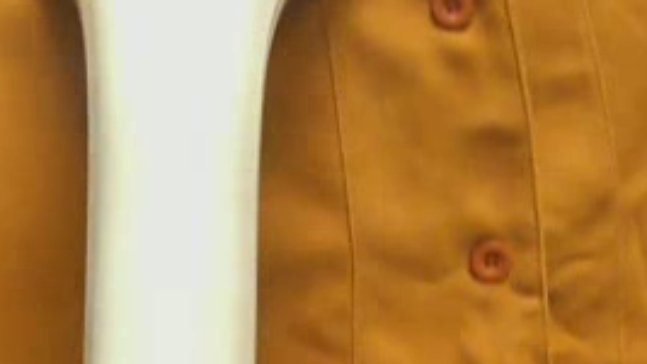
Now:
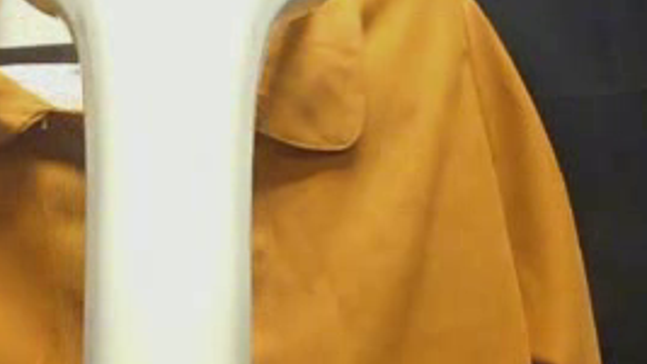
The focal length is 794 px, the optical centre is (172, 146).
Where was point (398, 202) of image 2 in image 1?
out of view
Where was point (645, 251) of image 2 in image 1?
out of view
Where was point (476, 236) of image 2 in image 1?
out of view
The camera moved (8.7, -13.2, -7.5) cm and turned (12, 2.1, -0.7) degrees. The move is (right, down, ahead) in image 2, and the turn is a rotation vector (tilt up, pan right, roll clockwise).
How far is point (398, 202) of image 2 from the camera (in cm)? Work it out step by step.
In image 1: out of view, so can't triangulate
Depth by eye ≈ 36.5 cm
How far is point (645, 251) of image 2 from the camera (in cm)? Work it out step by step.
In image 1: out of view, so can't triangulate
Depth by eye ≈ 74.5 cm
